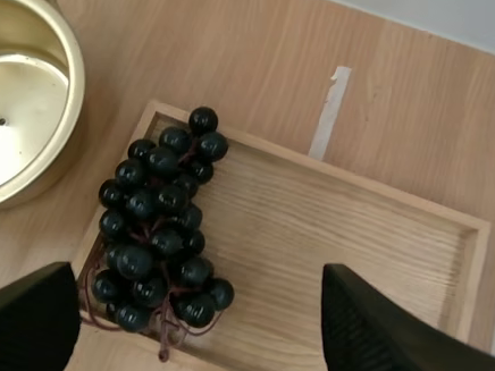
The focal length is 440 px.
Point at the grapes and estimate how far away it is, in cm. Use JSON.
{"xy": [160, 221], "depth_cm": 28.2}
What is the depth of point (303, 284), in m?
0.307
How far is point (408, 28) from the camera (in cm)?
37.7
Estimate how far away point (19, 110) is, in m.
0.342
